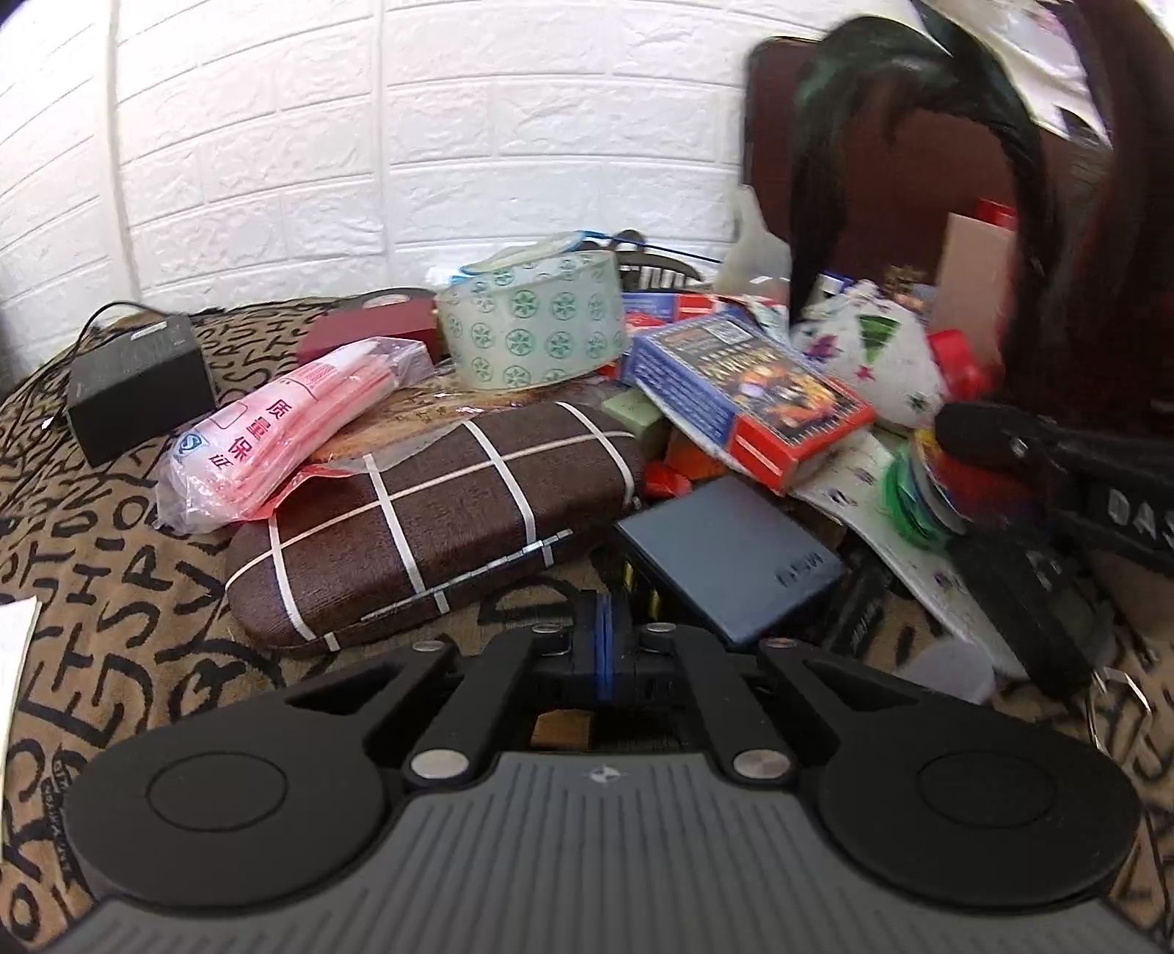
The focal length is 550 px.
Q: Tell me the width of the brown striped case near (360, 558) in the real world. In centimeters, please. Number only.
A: 4.5
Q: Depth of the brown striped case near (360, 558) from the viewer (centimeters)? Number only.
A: 13.1
